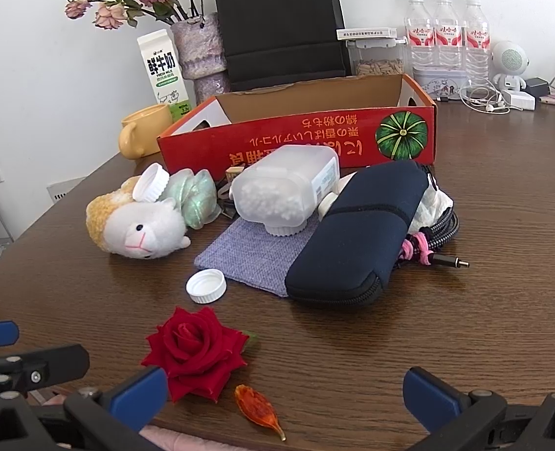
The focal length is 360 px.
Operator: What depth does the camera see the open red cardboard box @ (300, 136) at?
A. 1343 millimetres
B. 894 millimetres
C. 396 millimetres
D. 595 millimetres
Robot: C.
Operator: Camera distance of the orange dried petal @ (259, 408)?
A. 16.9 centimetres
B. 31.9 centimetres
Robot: A.
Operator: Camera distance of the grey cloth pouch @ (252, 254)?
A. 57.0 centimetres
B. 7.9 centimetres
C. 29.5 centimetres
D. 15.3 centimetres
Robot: C.
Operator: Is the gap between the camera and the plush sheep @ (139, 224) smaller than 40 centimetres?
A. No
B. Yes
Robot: B.
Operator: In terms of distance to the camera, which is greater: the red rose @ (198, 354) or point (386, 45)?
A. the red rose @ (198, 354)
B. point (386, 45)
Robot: B.
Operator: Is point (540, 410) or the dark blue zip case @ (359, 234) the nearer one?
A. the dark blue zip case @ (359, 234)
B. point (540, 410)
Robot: B.
